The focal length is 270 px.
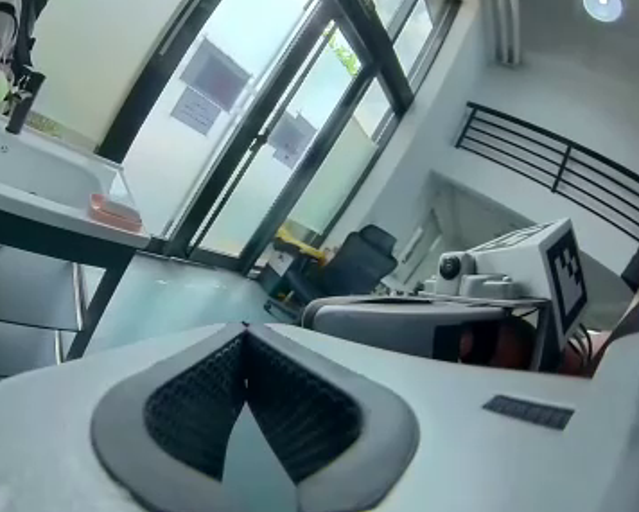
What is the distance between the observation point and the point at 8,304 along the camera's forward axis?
1.317ft

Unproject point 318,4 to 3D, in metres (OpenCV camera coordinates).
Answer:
(0.113, -1.838, 1.514)

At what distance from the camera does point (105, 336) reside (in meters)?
1.040

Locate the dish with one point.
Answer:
[113, 209]

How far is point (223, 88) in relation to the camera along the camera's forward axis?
4.750 feet

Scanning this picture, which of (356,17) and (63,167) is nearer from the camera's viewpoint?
(63,167)

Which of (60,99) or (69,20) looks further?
(60,99)

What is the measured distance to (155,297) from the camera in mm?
1514

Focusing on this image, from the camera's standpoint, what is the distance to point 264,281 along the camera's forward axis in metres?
2.698

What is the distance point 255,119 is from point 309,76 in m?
0.602

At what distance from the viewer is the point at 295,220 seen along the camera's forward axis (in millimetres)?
2773

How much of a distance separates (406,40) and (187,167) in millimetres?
2867

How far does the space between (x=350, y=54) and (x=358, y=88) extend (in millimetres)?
330

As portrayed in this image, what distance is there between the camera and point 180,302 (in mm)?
1665

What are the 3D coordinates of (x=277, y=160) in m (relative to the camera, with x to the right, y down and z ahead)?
(-0.331, -0.788, 2.144)

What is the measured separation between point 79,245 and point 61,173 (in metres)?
0.283

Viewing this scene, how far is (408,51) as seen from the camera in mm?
2694
